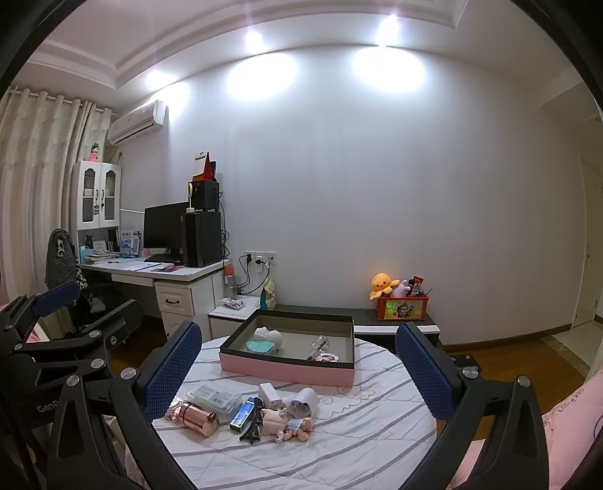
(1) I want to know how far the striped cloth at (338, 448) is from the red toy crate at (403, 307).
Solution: Estimated: 122.2 cm.
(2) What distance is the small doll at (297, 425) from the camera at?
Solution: The depth is 27.5 cm.
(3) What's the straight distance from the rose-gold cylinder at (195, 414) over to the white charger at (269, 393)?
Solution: I'd say 12.7 cm.
